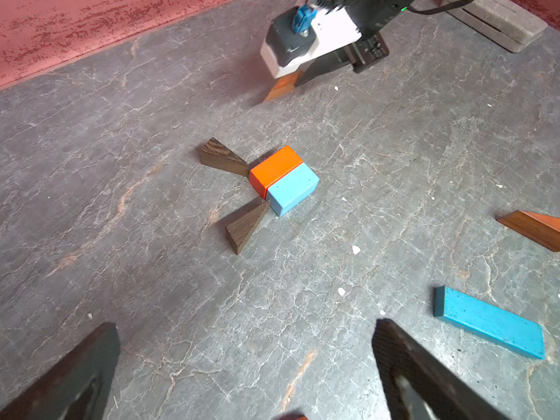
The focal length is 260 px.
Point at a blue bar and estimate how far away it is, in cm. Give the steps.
Location: (487, 322)
Opposite edges: (483, 338), (496, 307)
Size in the image = √((496 - 483)² + (338 - 307)²) = 34 px
Real size ≈ 3.3 cm
Distance from the camera = focal length · real size / size in the image = 260 · 3.3 / 34 = 25.2 cm
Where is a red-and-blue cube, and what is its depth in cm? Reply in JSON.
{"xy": [282, 179], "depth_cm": 30.4}
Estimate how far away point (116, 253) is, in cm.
29.1
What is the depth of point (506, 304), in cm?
27.6
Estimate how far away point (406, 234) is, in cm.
30.7
